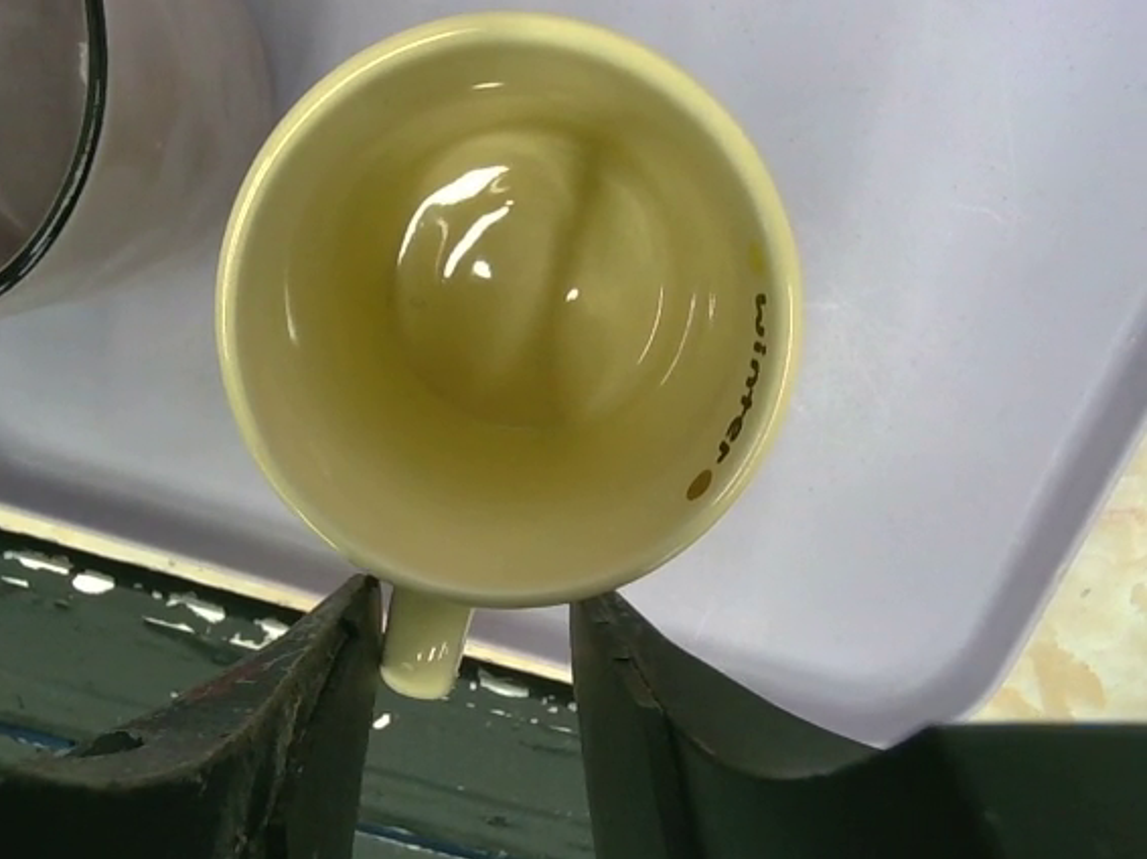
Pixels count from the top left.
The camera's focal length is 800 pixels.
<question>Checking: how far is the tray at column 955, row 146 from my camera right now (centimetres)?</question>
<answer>about 18 cm</answer>
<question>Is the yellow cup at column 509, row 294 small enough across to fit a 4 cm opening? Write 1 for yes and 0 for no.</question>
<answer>0</answer>
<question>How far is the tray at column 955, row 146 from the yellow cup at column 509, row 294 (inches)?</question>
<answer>about 4 in</answer>
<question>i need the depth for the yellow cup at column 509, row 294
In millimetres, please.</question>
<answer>about 157 mm</answer>
